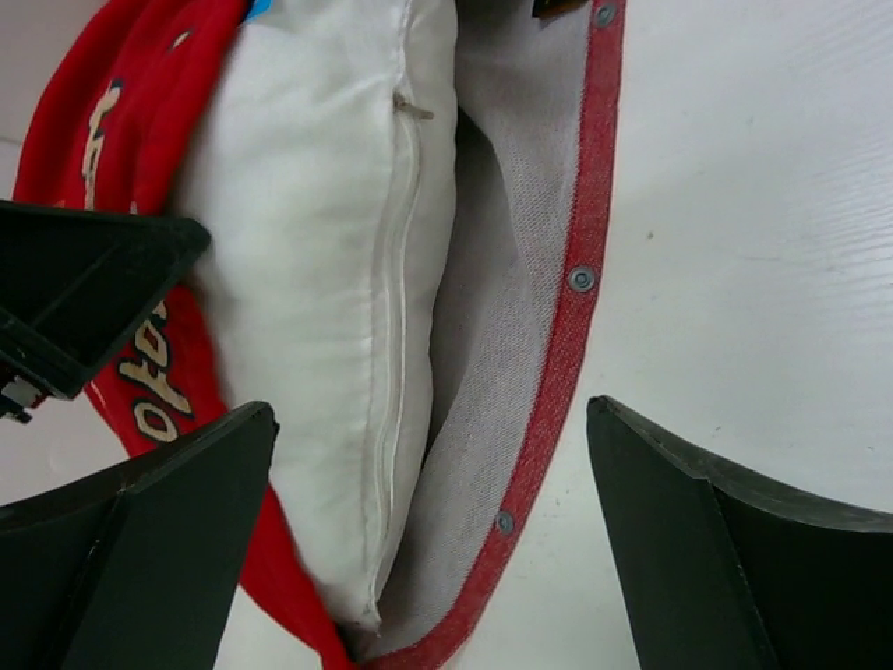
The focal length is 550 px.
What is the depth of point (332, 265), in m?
0.226
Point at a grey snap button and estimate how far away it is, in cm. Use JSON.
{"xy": [581, 278], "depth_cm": 25.5}
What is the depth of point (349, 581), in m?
0.275
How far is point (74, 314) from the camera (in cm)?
18.7
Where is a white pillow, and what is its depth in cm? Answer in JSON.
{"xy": [317, 175], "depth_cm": 21.3}
